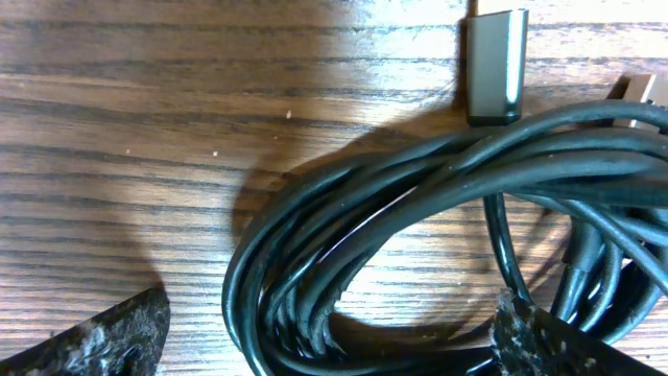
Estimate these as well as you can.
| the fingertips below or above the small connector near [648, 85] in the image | below |
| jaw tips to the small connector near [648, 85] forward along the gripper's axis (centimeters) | 1 |
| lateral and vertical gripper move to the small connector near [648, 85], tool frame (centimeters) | right 7, up 6 |
